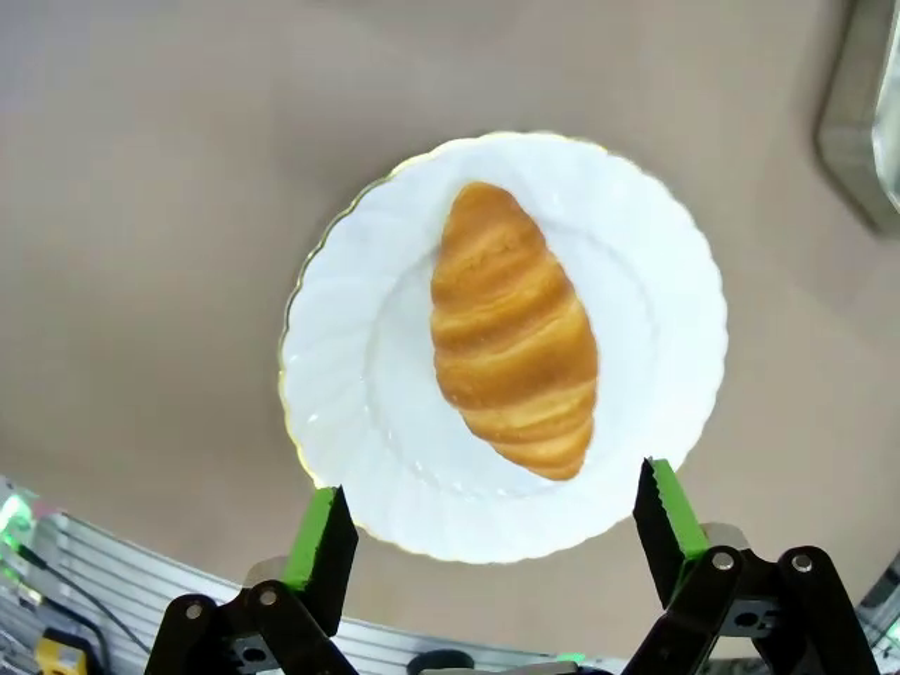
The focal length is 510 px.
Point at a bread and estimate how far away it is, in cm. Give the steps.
Pixel: (516, 359)
Edges: (432, 331), (591, 331)
Apparent size = 591 - 432 = 159 px
Actual size ~ 6.6 cm
Distance from the camera = focal length * actual size / apparent size = 510 * 6.6 / 159 = 21.2 cm
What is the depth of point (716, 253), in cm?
24.4
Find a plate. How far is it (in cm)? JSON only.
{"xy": [373, 428], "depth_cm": 24.0}
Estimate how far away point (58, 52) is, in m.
0.162
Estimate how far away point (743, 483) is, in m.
0.305
